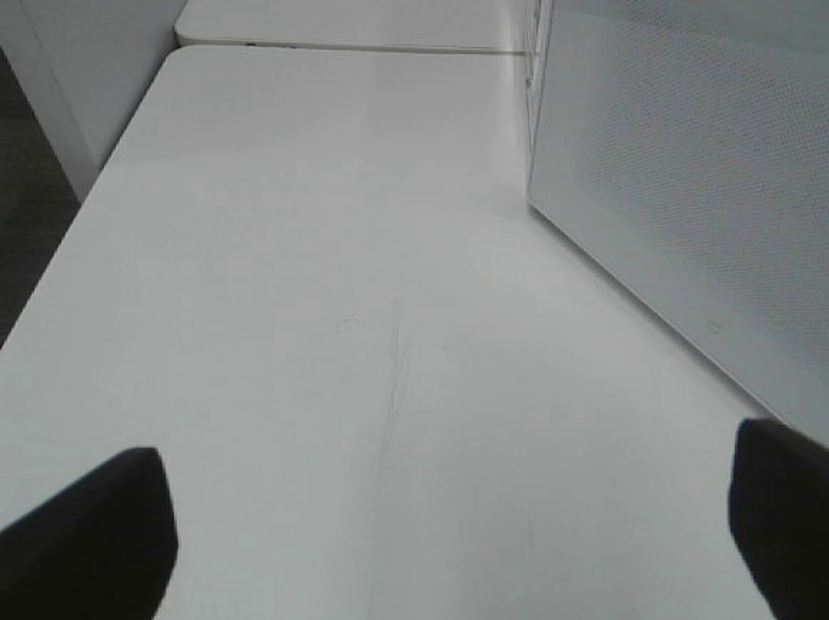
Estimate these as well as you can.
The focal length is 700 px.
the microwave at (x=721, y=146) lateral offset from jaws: Right 14.2cm.
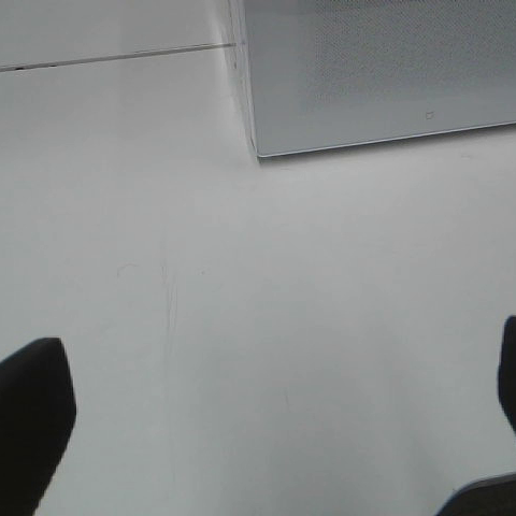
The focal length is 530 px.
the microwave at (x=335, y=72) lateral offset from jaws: Right 4.8cm.
